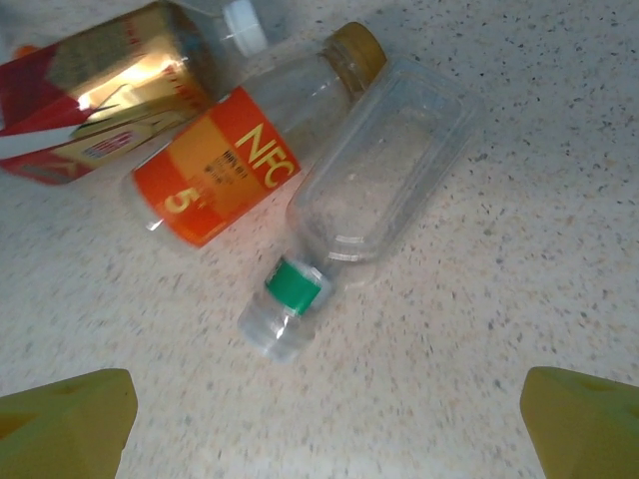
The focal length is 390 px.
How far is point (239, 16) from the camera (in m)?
0.218
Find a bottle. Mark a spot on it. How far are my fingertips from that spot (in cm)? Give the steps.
Where the fingertips would meet: at (326, 388), depth ≈ 9.3 cm
Bottle: at (256, 139), depth ≈ 19.7 cm
Ahead = object depth - fingertip depth = 19.7 - 9.3 = 10.4 cm
Right of the fingertips ≈ -3.4 cm
Down from the fingertips ≈ -8.7 cm
Distance = √(ahead² + right² + down²) = √(10.4² + (-3.4)² + (-8.7)²) = 14.0 cm
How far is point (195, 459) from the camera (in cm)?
24.5
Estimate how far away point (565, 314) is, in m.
0.210
